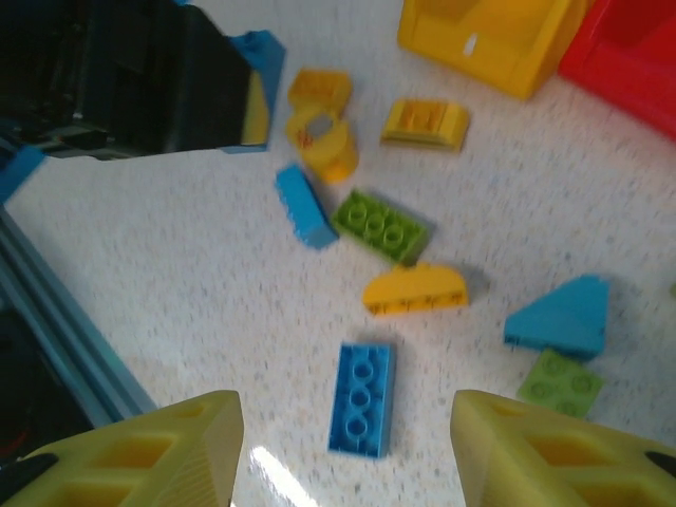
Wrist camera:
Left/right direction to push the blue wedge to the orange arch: left.
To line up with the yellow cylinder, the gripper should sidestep left.
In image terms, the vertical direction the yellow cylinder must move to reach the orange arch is down.
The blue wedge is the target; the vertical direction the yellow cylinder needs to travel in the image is down.
